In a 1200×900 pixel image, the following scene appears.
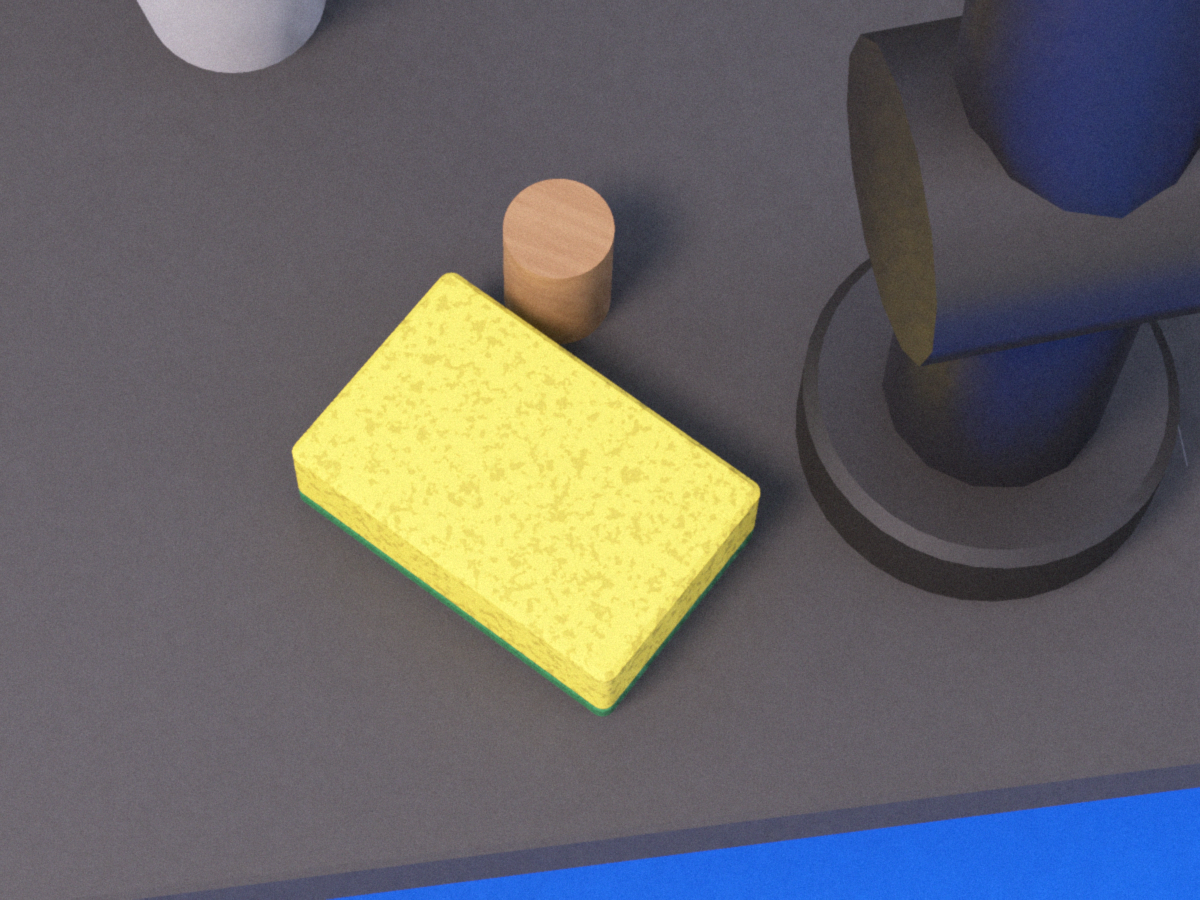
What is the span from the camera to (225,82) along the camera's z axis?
38.87 inches

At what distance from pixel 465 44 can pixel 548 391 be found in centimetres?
14.0

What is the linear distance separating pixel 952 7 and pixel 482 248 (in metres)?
0.17

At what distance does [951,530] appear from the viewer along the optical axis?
2.941 feet

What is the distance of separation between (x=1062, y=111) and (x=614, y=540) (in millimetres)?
226

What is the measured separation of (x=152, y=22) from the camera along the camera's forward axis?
97.5cm

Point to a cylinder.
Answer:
(558, 258)

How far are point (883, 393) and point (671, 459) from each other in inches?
2.53

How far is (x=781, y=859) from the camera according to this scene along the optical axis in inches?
70.70

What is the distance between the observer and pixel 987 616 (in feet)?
3.03

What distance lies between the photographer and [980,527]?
897 mm

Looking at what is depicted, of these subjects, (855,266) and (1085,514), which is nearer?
(1085,514)

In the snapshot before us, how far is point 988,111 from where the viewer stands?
738 millimetres

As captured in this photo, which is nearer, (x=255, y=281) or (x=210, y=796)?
(x=210, y=796)

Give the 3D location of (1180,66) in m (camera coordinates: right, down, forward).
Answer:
(0.128, -0.085, 0.705)

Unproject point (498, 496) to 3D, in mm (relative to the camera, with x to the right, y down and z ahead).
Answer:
(-29, 13, 899)

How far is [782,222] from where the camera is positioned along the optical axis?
97.2 cm

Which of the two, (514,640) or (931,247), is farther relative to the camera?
(514,640)
